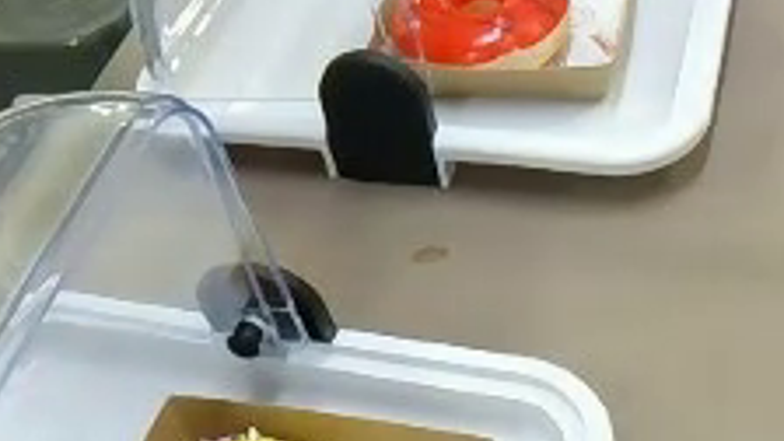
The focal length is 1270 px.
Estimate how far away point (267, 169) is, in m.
0.65
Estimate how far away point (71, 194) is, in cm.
38.9
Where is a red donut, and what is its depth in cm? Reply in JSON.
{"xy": [488, 5], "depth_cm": 65.2}
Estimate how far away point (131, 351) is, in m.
0.56
